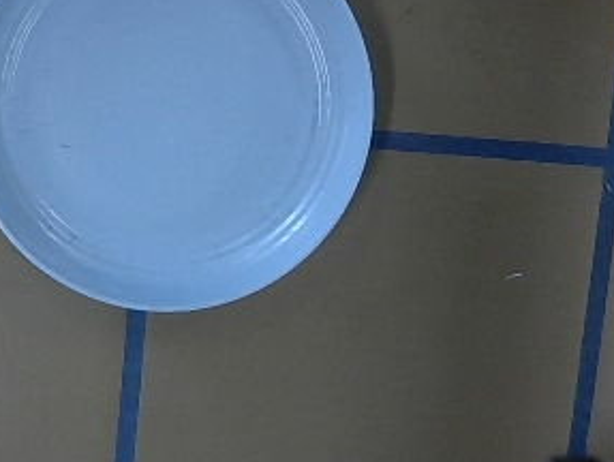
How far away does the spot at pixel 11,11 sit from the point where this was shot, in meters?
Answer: 0.460
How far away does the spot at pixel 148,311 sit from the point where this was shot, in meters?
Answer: 0.498
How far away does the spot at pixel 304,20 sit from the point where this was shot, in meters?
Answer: 0.491
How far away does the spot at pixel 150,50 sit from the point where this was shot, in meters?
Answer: 0.487
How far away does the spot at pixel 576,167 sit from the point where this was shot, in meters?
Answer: 0.541
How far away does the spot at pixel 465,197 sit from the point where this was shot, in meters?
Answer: 0.534
